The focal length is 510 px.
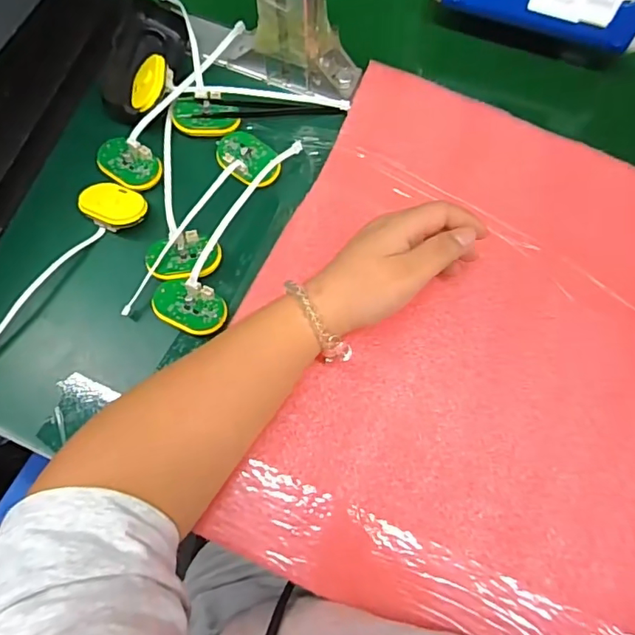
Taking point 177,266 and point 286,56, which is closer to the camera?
point 177,266

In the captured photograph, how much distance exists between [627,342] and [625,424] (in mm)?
60

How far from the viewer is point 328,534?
32.7cm

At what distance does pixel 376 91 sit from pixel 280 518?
346 mm

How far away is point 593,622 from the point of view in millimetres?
310

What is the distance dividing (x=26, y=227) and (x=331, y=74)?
0.282m

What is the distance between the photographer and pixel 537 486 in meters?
0.337

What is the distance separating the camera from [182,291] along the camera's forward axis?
1.233 feet

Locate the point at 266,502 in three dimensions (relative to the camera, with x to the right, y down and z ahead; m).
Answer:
(-0.033, 0.121, 0.334)

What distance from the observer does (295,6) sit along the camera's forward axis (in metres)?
0.372

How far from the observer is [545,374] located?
36.2cm

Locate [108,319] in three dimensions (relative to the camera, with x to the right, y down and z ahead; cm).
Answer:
(-15.9, 0.1, 39.0)

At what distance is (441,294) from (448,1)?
26.3 centimetres

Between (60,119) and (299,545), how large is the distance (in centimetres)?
38.0

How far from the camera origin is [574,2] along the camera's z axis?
0.460m

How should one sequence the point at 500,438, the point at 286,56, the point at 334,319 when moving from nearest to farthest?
the point at 334,319 < the point at 500,438 < the point at 286,56

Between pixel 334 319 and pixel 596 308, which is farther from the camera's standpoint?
pixel 596 308

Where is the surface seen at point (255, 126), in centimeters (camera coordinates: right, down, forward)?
(-5.2, -16.1, 43.2)

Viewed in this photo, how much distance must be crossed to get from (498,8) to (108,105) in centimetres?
34.1

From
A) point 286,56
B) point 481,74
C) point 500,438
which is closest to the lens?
point 500,438

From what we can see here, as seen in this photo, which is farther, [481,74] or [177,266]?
[481,74]

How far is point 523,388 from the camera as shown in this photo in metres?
0.359

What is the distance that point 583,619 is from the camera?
31.1 cm
